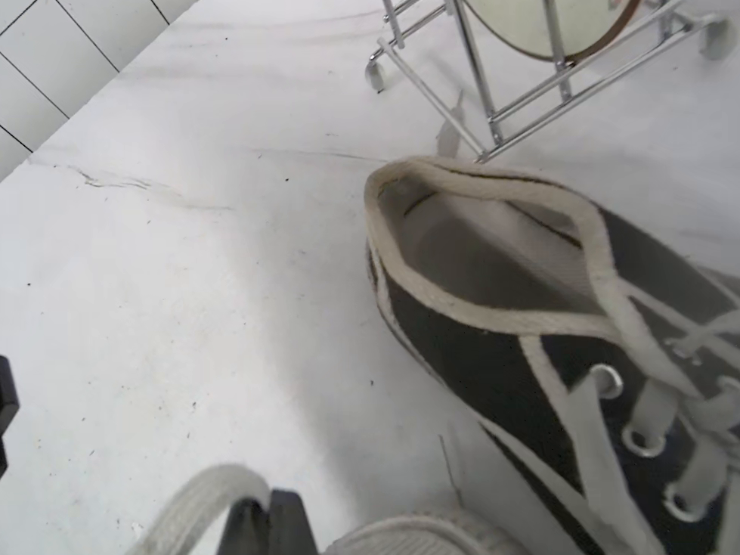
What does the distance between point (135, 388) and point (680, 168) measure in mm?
296

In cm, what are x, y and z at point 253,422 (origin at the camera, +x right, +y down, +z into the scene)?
(-6.0, 6.8, 25.6)

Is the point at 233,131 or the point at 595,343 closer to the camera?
the point at 595,343

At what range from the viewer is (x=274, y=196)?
0.329m

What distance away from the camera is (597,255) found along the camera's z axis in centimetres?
16.4

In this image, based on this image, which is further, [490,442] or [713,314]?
[490,442]

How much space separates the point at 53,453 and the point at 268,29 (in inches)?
14.16

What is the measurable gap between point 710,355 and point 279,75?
13.26 inches

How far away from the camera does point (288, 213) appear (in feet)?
1.041

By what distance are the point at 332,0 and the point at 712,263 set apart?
331 mm

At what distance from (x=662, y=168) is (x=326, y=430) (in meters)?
0.184

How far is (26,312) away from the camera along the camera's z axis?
0.366 metres

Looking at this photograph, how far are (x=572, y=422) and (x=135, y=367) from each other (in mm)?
248

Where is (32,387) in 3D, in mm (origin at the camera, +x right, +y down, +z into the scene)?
(-236, 73, 323)

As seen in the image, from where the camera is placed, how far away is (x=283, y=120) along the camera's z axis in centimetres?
36.5

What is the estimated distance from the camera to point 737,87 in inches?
10.13

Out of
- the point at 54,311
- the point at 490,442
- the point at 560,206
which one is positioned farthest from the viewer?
the point at 54,311

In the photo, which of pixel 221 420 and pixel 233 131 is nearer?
pixel 221 420

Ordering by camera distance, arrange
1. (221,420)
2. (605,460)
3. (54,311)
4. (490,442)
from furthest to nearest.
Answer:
1. (54,311)
2. (221,420)
3. (490,442)
4. (605,460)

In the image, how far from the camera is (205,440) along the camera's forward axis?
26.0 centimetres

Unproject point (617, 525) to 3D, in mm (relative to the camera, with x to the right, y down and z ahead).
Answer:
(58, 56, 145)

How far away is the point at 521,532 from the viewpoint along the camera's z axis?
0.203 metres

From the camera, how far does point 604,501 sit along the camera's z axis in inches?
5.76
